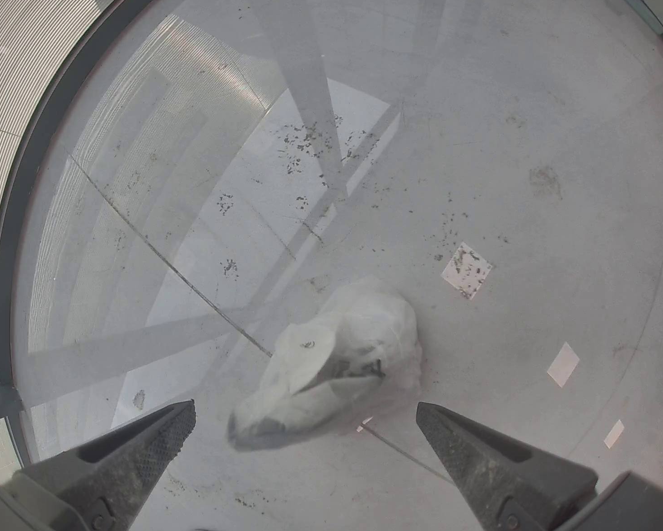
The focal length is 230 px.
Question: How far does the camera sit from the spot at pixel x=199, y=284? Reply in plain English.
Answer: Somewhere near 18.1 centimetres.

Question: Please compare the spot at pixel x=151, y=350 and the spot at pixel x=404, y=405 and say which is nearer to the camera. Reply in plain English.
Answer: The spot at pixel x=404, y=405, it seems.

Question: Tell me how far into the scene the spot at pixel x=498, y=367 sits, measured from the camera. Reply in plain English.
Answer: Roughly 15.1 centimetres from the viewpoint.

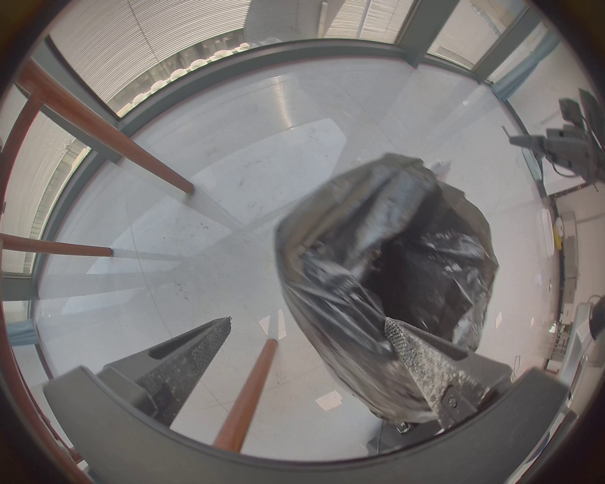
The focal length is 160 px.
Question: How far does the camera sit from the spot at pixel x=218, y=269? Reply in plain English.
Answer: Somewhere near 33.8 centimetres.

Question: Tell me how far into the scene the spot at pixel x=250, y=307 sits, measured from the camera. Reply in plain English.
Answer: Roughly 33.5 centimetres from the viewpoint.

